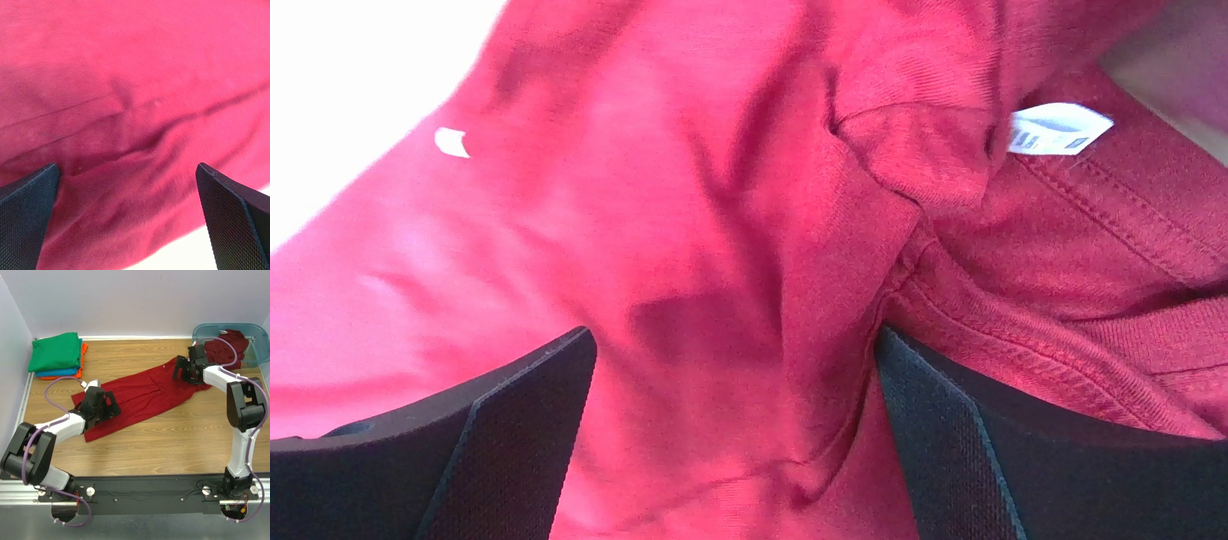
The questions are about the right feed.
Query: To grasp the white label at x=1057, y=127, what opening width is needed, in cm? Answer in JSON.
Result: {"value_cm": 1.3}
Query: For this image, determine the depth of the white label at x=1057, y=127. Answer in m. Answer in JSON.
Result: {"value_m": 0.120}
